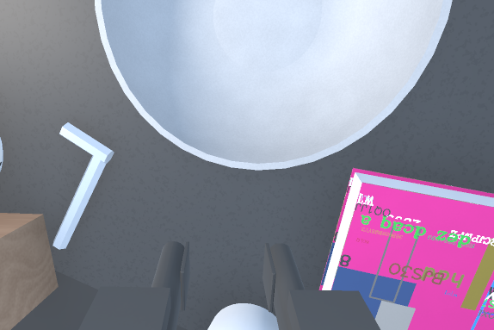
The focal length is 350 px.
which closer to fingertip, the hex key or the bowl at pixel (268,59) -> the bowl
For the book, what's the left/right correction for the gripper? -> 0.098 m to the right
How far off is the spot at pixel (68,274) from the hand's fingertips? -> roughly 0.174 m
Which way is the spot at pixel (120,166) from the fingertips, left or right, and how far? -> 0.066 m to the left
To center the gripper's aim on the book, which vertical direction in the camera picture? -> down
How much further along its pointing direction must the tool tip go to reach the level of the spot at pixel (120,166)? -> roughly 0.101 m
